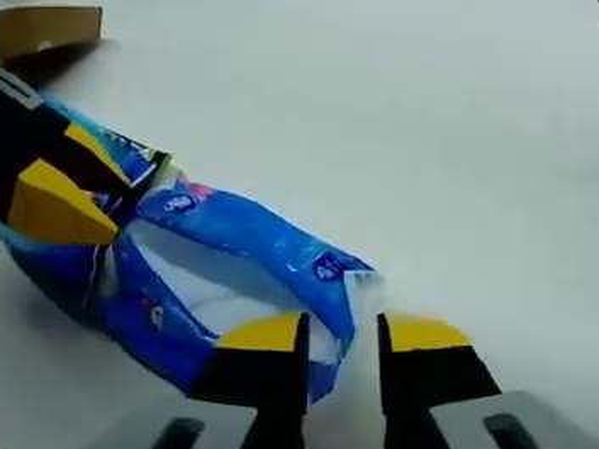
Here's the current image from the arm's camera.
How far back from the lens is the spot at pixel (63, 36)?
0.286 m
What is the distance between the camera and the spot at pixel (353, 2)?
0.327 m
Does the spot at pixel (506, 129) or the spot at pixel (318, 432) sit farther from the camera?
the spot at pixel (506, 129)
